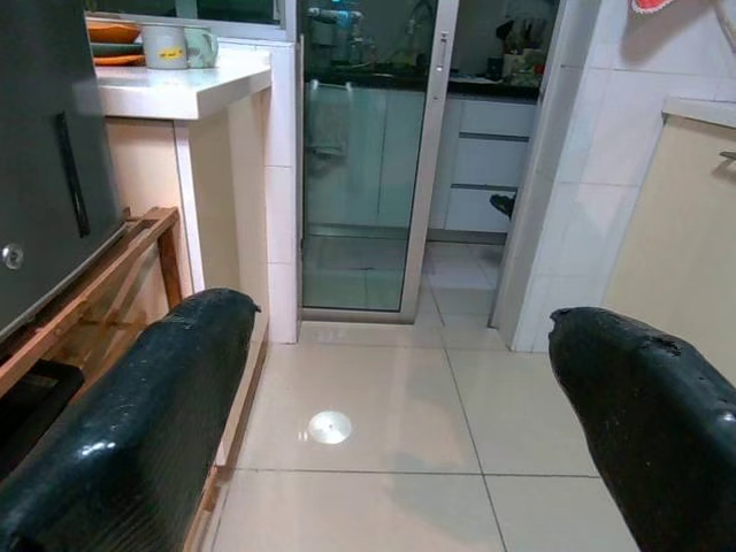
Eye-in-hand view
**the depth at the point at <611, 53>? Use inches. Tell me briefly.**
The point at <611, 53> is at a depth of 40.4 in.

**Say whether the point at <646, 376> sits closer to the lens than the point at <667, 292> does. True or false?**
true

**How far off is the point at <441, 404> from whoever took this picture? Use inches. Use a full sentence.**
The distance from the camera to the point at <441, 404> is 46.0 in.

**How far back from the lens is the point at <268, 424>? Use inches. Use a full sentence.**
Seen from the camera, the point at <268, 424> lies at a depth of 42.3 in.

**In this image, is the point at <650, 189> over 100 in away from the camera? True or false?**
false

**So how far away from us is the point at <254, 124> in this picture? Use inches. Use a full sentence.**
As far as I can tell, the point at <254, 124> is 39.2 in from the camera.

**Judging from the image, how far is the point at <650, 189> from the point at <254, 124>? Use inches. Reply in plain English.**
Straight-line distance, the point at <650, 189> to the point at <254, 124>: 37.3 in.

